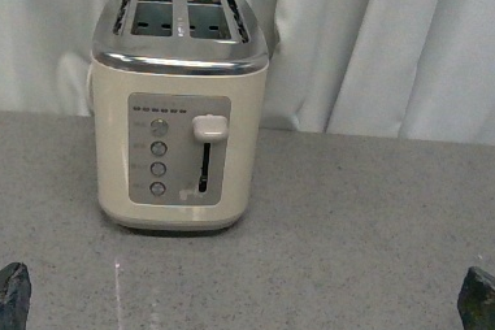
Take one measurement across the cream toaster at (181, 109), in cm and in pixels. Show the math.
Physical span ~ 14.4 cm
Edges: (91, 101), (258, 116)
Apparent span = sqrt((258 - 91)**2 + (116 - 101)**2) = 168 px
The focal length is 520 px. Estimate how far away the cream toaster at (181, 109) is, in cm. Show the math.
Depth = focal length * physical span / apparent span = 520 * 14.4 / 168 = 44.6 cm
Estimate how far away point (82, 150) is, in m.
0.650
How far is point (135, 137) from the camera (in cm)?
44.0
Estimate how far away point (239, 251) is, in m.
0.502
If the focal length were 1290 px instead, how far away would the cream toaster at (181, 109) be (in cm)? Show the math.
Depth = focal length * physical span / apparent span = 1290 * 14.4 / 168 = 110.6 cm
